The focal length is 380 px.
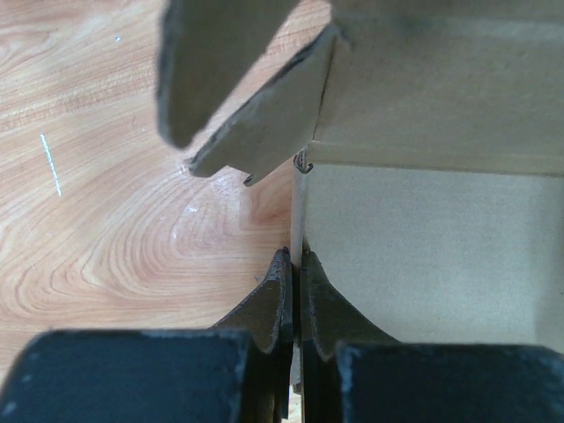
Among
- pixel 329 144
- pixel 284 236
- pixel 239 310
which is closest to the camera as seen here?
pixel 239 310

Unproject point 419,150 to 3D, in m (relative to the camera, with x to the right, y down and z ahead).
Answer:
(0.046, -0.021, 0.125)

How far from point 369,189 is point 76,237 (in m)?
0.117

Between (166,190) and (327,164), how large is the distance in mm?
62

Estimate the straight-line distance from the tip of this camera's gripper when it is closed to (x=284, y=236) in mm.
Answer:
11

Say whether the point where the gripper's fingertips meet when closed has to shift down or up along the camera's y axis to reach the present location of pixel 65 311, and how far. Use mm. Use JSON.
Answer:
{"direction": "down", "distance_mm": 23}

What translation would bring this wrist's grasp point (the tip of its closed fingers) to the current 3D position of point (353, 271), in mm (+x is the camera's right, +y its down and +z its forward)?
(23, 6, 5)

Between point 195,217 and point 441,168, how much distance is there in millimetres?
97

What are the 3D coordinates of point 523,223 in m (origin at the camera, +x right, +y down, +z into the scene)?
(0.098, 0.005, 0.149)

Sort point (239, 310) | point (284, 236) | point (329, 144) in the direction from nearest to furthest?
point (239, 310), point (329, 144), point (284, 236)

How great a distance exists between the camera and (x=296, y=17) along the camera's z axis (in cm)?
13.1

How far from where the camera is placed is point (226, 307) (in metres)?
0.160

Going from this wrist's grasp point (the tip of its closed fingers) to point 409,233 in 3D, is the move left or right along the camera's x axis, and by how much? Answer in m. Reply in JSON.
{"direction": "right", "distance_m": 0.045}

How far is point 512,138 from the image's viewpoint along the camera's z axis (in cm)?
11.0

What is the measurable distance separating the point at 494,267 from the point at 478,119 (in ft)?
0.272

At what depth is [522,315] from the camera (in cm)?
15.7

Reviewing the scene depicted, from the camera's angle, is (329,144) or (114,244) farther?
(114,244)

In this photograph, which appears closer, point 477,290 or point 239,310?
point 239,310

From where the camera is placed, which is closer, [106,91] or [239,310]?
[239,310]

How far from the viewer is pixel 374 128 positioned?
0.108 meters

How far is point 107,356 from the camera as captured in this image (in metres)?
0.033

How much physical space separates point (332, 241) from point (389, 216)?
0.081 feet

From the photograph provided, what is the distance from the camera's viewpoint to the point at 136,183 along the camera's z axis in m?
0.148

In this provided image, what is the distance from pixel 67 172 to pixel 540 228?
188mm

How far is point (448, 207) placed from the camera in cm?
14.8

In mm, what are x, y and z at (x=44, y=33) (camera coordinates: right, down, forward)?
(-82, -62, 135)

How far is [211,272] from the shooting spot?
0.156 meters
